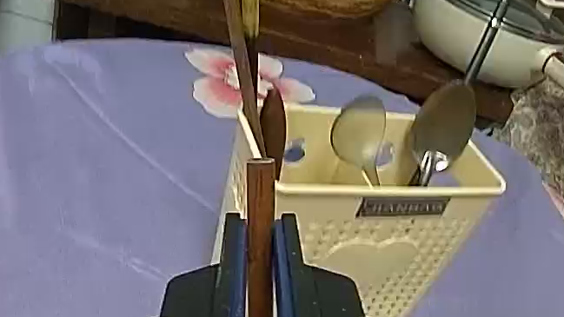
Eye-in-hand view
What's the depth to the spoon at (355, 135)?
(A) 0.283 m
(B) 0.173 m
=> A
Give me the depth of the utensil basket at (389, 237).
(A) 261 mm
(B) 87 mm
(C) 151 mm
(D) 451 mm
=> A
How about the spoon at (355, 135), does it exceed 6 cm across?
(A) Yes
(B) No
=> B
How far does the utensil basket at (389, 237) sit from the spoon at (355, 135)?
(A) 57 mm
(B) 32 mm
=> A
